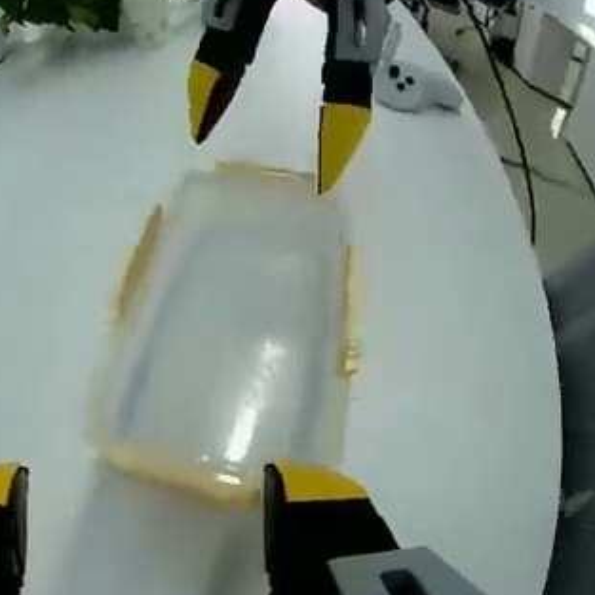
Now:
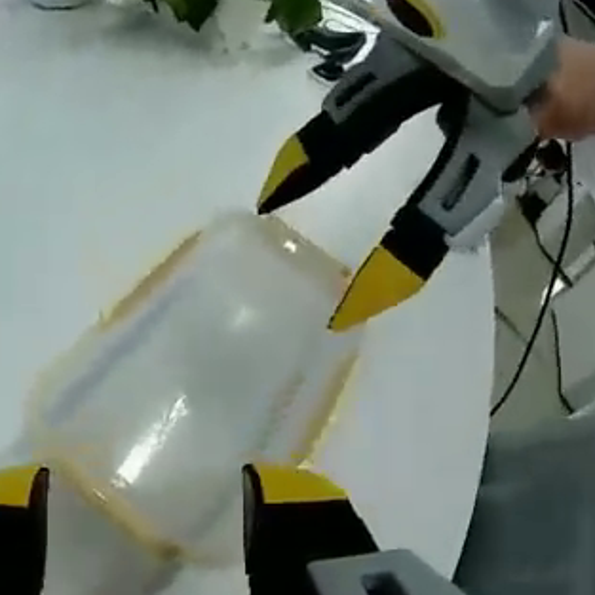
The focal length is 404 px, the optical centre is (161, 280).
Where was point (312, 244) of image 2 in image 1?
[292, 172]
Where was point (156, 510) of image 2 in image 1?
[244, 465]
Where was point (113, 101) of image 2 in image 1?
[68, 127]
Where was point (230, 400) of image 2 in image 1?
[275, 339]
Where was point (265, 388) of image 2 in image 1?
[303, 316]
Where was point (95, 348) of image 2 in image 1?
[136, 344]
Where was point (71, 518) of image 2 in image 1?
[169, 502]
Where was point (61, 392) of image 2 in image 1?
[120, 394]
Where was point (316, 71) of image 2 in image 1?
hidden
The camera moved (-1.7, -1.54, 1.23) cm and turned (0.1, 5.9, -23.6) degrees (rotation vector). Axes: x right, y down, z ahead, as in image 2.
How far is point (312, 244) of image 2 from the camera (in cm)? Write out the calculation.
In image 1: (292, 172)
Lens distortion: too large to triangulate
Depth by eye ≈ 33.6 cm
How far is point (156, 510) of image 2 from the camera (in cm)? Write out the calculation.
In image 1: (244, 465)
Lens distortion: too large to triangulate
Depth by eye ≈ 19.1 cm
